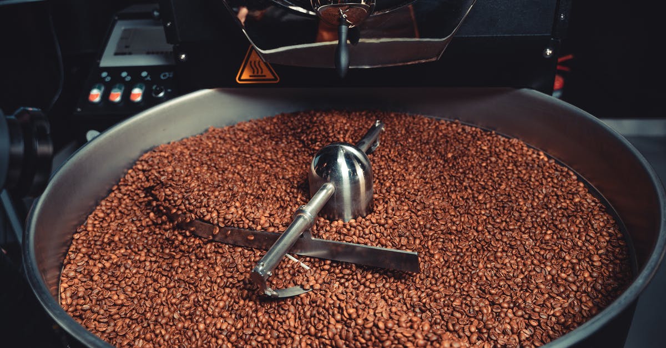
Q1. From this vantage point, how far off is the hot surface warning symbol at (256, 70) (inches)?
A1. 32 in

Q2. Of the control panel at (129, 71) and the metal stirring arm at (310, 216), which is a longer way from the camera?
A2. The control panel

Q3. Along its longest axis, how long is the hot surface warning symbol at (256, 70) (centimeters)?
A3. 5 cm

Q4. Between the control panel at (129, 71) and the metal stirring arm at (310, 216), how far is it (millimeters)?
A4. 397 mm

